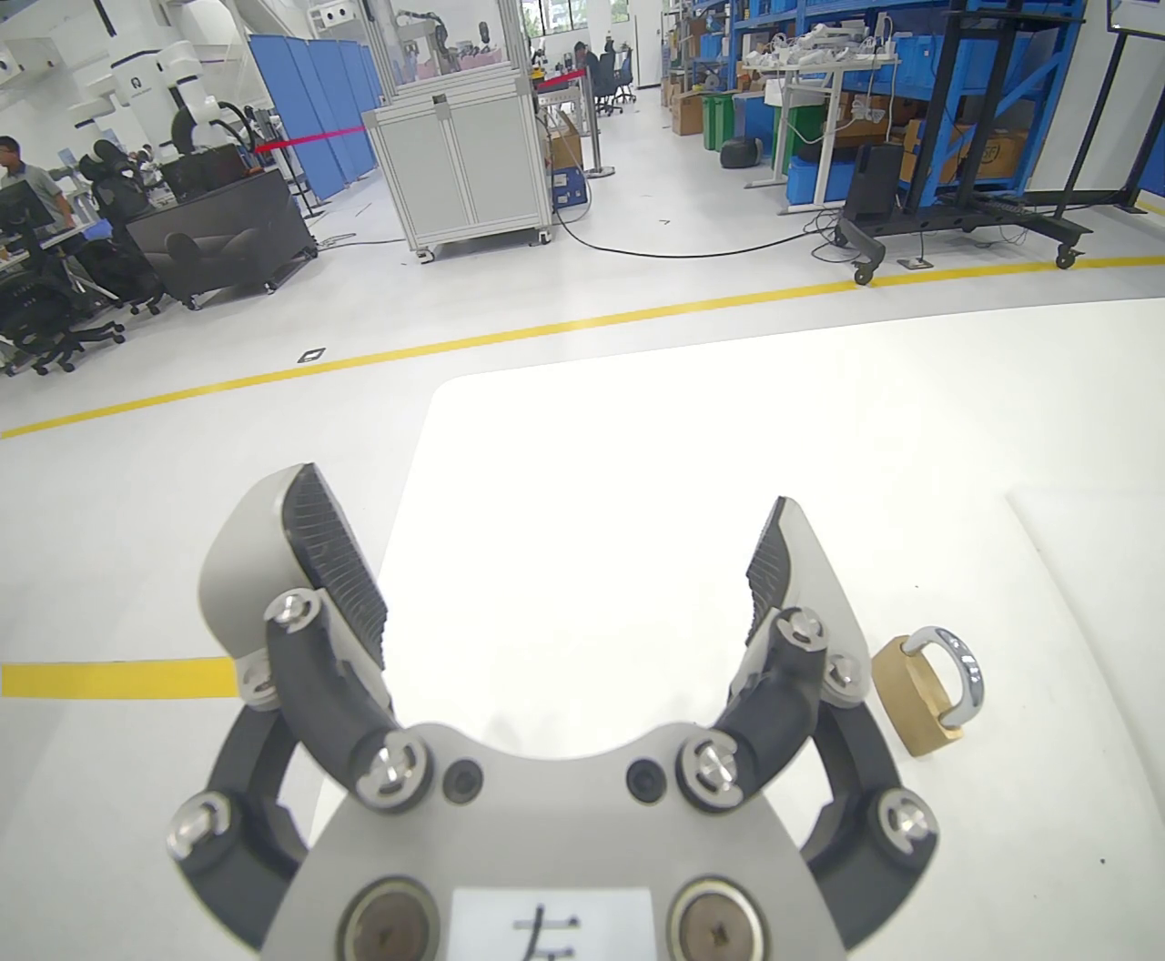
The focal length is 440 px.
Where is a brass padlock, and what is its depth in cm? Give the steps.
Pixel: (916, 702)
Endpoints: (907, 637), (958, 739)
Size in pixels = √((958 - 907)² + (739 - 637)²) = 114 px
Actual size ≈ 4.3 cm
Depth = focal length · actual size / size in pixels = 440 · 4.3 / 114 = 16.6 cm
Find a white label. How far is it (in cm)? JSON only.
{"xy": [495, 922], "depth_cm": 4.7}
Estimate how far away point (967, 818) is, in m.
0.168
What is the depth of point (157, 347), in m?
2.451
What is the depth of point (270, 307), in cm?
258.0
